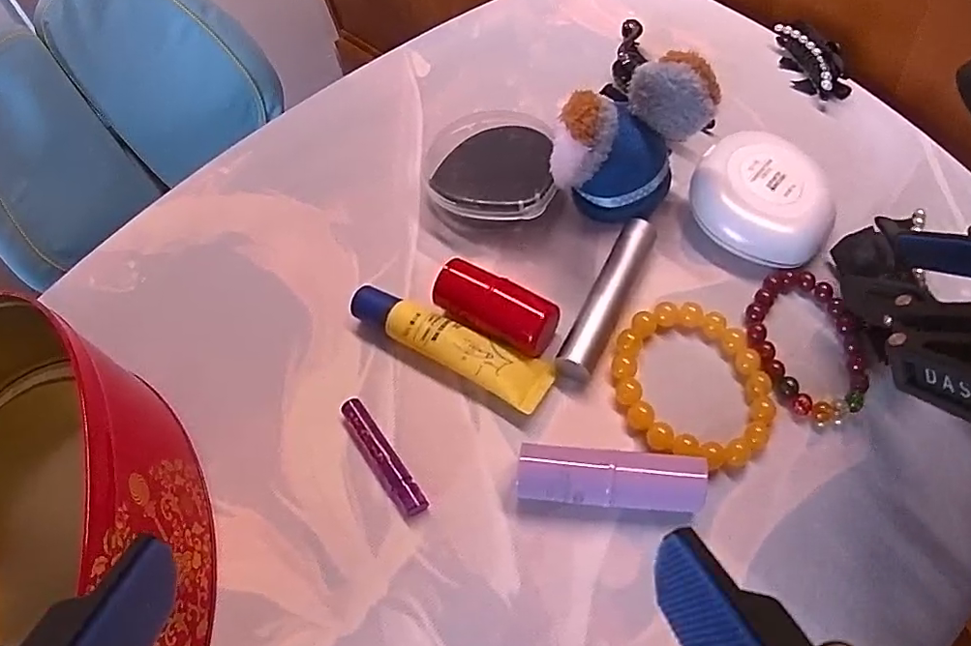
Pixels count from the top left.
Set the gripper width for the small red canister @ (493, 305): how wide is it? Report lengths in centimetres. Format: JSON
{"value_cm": 2.6}
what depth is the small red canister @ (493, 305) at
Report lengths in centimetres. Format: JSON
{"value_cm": 25.3}
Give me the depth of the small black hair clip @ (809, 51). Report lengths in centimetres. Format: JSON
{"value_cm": 28.5}
